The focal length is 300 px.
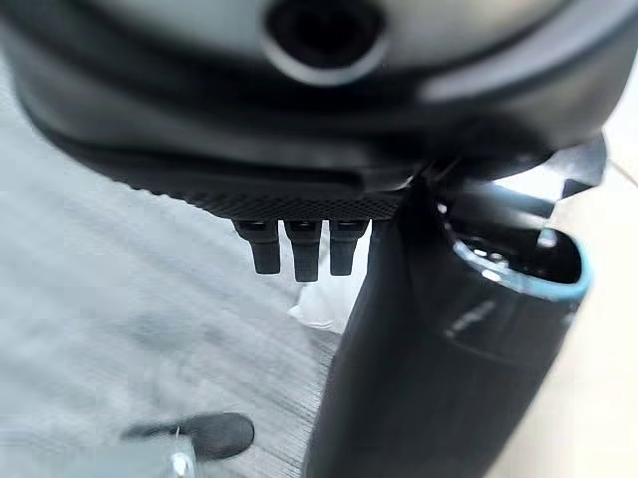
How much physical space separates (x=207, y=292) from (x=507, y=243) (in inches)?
22.30

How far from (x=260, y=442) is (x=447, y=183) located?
59.8cm

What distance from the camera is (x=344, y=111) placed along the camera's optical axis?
50 millimetres

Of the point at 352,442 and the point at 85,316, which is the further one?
the point at 85,316

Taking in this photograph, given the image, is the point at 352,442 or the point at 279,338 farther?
the point at 279,338

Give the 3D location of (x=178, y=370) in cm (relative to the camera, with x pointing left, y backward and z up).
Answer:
(26.3, -51.6, -20.5)

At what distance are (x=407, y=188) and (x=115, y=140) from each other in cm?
5.9

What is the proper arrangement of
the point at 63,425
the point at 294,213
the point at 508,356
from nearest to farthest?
the point at 508,356 → the point at 294,213 → the point at 63,425

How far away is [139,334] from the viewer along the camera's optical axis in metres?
0.514

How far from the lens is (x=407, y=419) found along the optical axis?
7.0 centimetres

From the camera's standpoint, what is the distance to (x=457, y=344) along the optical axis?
0.061m

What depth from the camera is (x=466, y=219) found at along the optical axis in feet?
0.209

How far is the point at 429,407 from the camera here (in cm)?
6.7

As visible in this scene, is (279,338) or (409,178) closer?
(409,178)

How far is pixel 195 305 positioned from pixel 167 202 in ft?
0.665

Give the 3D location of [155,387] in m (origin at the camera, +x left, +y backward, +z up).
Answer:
(0.296, -0.502, -0.227)

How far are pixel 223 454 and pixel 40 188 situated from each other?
0.560 metres

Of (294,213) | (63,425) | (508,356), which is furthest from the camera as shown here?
(63,425)

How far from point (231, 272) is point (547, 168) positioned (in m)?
0.570

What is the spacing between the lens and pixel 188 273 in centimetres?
55.5

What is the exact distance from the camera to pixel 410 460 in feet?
0.240

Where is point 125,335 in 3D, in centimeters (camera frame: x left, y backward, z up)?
(35.0, -50.8, -14.1)

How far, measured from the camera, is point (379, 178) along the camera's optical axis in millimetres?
63
